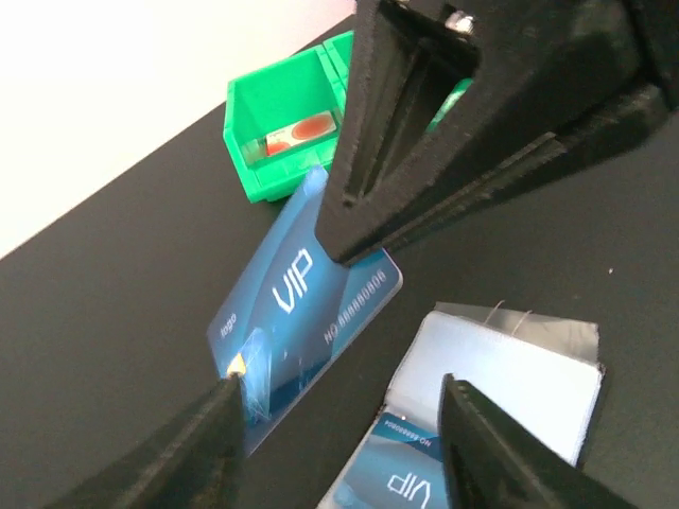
[request] how far past the surface at column 289, row 491 is the surface at column 229, row 270, depth-wise
[reply] 147 mm
[request] Which of the surface at column 562, row 392 and the surface at column 172, row 86 is at the front, depth-wise?
[reply] the surface at column 562, row 392
[request] How much distance separates the camera from the surface at column 29, row 74?
[reply] 499 mm
[request] Of the two, the surface at column 256, row 108 and the surface at column 555, row 418, which one is farther back?
[reply] the surface at column 256, row 108
[request] how far is the surface at column 555, row 418 from the surface at column 172, row 86 in real life
[reply] 643 mm
[request] Roughly how far is the surface at column 229, row 270 from the surface at column 29, row 74 in the actual scene?
[reply] 384 mm
